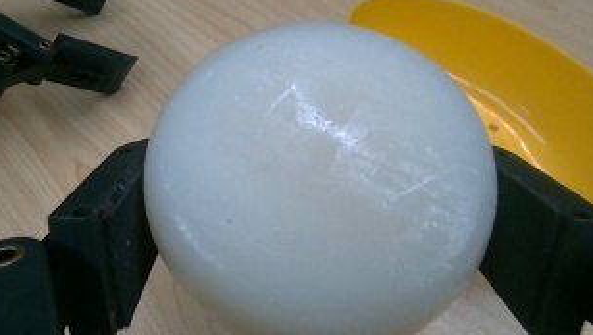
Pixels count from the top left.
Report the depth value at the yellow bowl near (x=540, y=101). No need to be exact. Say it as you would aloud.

one hundred eighty-nine millimetres

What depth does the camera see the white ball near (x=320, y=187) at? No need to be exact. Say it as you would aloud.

sixty-eight millimetres

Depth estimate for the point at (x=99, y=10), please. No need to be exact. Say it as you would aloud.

two hundred forty-four millimetres

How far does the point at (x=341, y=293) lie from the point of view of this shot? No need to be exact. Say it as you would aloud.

sixty-five millimetres

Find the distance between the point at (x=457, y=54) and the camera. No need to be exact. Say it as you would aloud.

two hundred millimetres

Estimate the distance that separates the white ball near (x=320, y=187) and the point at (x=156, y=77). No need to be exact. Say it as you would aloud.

one hundred eighty-five millimetres

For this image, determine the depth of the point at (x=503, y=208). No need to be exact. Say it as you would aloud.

eighty-three millimetres

